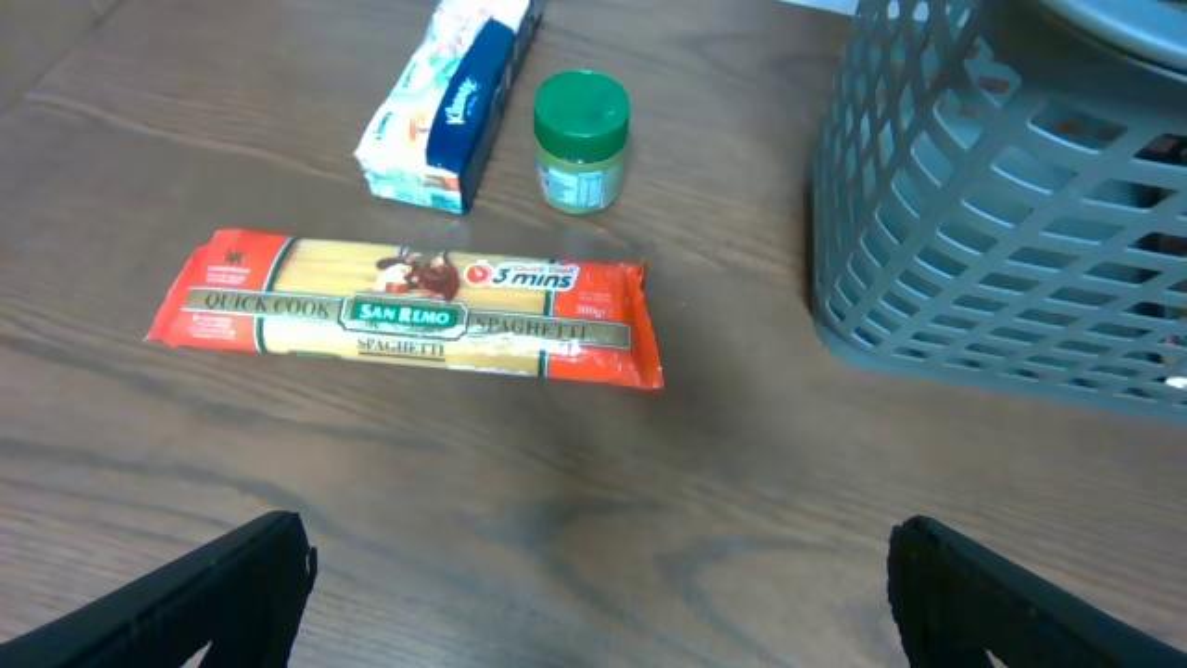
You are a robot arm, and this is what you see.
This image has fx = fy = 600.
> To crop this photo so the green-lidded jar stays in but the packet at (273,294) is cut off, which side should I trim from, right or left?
left
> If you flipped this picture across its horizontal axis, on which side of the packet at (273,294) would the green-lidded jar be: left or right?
right
